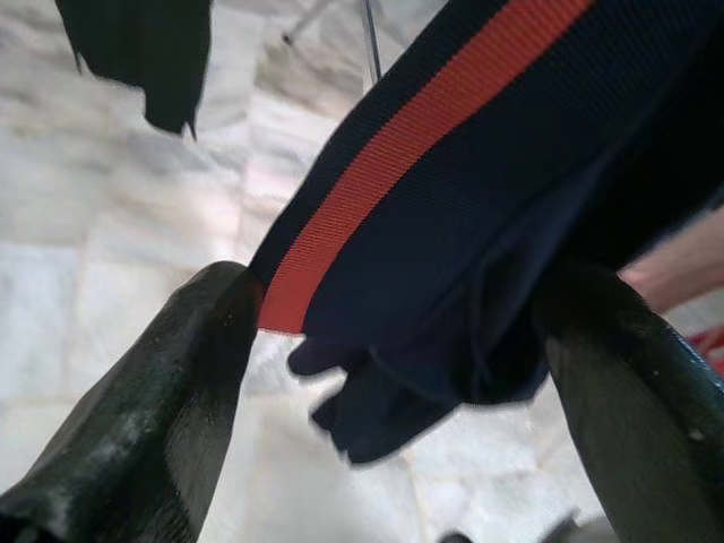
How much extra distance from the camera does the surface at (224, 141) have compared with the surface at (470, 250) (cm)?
91.4
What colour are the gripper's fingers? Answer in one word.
Black
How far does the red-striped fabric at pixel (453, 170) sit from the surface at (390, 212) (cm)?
1.3
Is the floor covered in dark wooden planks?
No, it has pale, marble-like tiles.
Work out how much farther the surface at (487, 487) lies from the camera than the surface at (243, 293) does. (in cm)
68.0
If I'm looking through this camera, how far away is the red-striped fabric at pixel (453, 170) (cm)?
7.9
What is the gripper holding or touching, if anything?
The gripper is touching a dark piece of fabric with a stripe along it.
